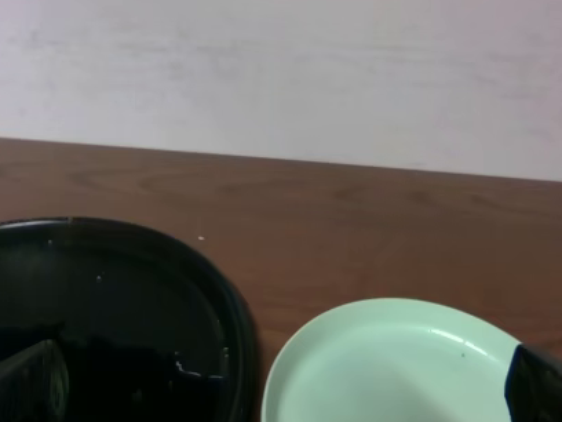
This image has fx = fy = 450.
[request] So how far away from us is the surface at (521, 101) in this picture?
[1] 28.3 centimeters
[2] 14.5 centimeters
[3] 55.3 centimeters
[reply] 3
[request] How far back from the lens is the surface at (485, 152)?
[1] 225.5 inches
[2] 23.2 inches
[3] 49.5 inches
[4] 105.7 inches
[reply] 2
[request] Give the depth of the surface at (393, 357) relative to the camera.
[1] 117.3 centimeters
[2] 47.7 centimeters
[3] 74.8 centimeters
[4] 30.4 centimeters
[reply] 4
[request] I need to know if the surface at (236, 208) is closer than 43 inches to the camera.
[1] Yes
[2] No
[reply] 1
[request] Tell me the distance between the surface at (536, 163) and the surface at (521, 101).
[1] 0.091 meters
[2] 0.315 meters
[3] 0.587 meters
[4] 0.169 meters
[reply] 1
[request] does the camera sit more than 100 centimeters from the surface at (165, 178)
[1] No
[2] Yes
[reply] 1
